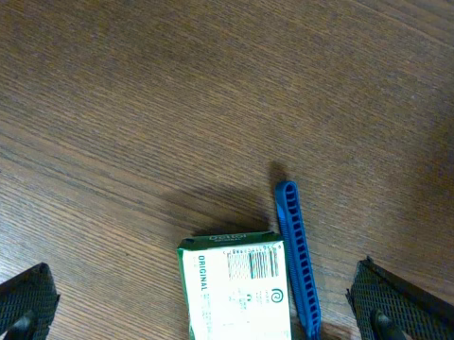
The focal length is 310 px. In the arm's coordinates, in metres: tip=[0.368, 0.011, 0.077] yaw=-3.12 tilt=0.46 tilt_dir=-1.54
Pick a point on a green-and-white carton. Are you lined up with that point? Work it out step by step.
Green-and-white carton: pixel (234, 273)
Where the gripper would land: (204, 230)
Offset right in the image: about 0.015 m
Offset up in the image: about -0.018 m
Image right, in the arm's axes = (cos(yaw), sin(yaw)) = (cos(-3.12), sin(-3.12)) = (-1.000, -0.022)
Image up, in the arm's axes = (-sin(yaw), cos(yaw)) = (0.022, -1.000)
Move = offset right * image right + offset up * image up = 0.015 * (-1.000, -0.022) + (-0.018) * (0.022, -1.000) = (-0.015, 0.018) m
Target = tip + move = (0.368, 0.011) + (-0.015, 0.018) = (0.353, 0.029) m
Distance to move = sqrt((-0.015)^2 + 0.018^2) = 0.023 m
Lined up (within 0.02 m)? 0.023 >= 0.02, so no
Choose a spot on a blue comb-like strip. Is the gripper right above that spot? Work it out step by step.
Blue comb-like strip: pixel (286, 189)
Where the gripper would land: (204, 230)
Offset right in the image: about 0.046 m
Offset up in the image: about 0.023 m
Image right, in the arm's axes = (cos(yaw), sin(yaw)) = (cos(-3.12), sin(-3.12)) = (-1.000, -0.022)
Image up, in the arm's axes = (-sin(yaw), cos(yaw)) = (0.022, -1.000)
Move = offset right * image right + offset up * image up = 0.046 * (-1.000, -0.022) + 0.023 * (0.022, -1.000) = (-0.045, -0.024) m
Target = tip + move = (0.368, 0.011) + (-0.045, -0.024) = (0.323, -0.013) m
Distance to move = sqrt((-0.045)^2 + (-0.024)^2) = 0.051 m
Lined up (within 0.02 m)? 0.051 >= 0.02, so no
